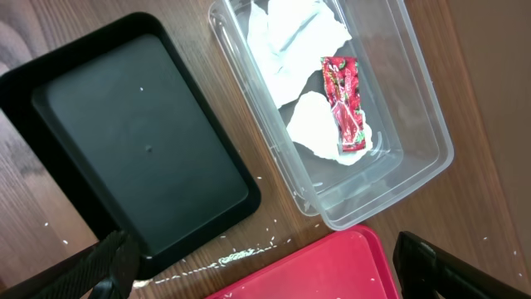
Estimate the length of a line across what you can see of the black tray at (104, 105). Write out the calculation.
Actual size ~ 28.3 cm
Edge pixels: (67, 45), (194, 248)
Size in the image = sqrt((194 - 67)**2 + (248 - 45)**2) = 239 px
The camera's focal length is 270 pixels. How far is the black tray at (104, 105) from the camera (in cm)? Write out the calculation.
Depth = focal length * actual size / size in the image = 270 * 28.3 / 239 = 32.0 cm
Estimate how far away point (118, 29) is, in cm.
30.7
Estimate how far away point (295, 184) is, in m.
0.389
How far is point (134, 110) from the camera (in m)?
0.337
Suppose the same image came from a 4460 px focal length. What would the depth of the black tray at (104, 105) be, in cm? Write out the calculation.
Depth = focal length * actual size / size in the image = 4460 * 28.3 / 239 = 528.1 cm
